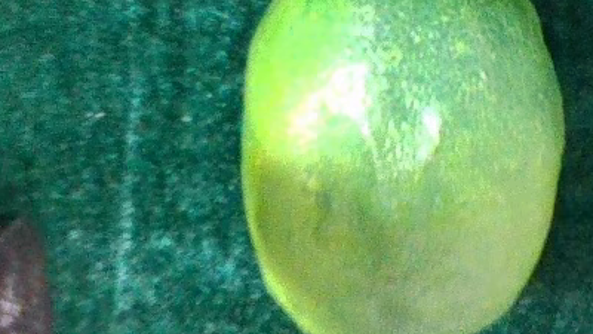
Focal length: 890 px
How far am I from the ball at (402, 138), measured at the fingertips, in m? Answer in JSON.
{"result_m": 0.030}
